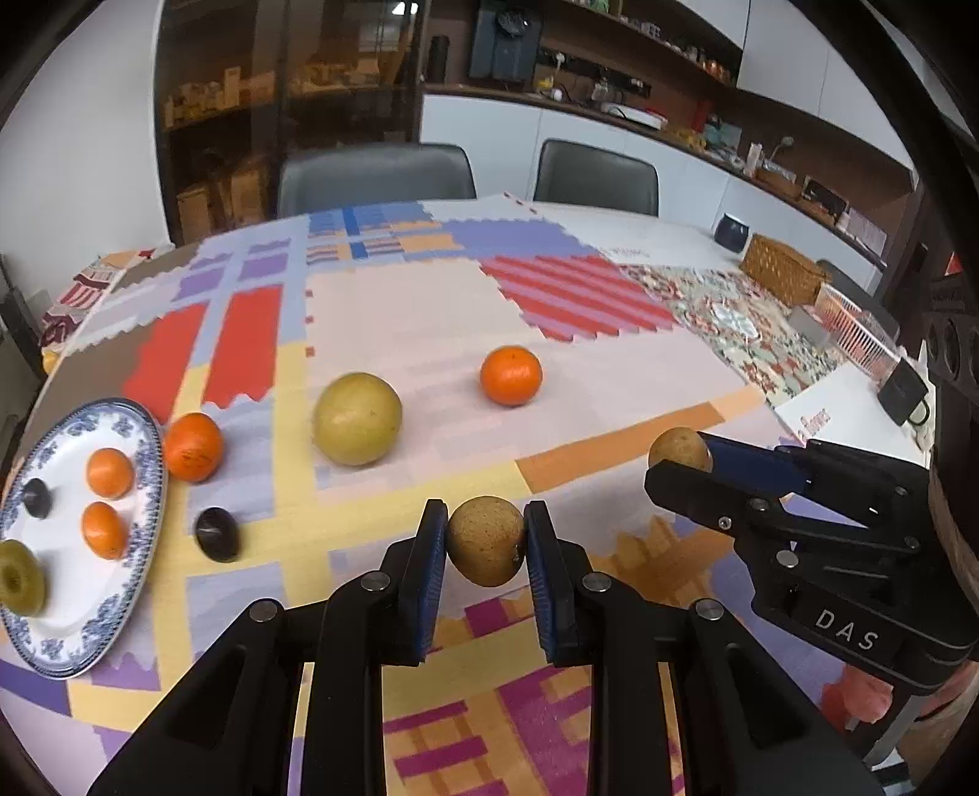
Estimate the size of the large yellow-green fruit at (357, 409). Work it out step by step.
Physical size ~ 4.9 cm
Edge pixels: (357, 372), (357, 466)
Size in the image = 466 - 372 = 94 px
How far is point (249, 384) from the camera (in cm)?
23.3
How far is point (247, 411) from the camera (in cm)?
21.7
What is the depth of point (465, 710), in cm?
12.3
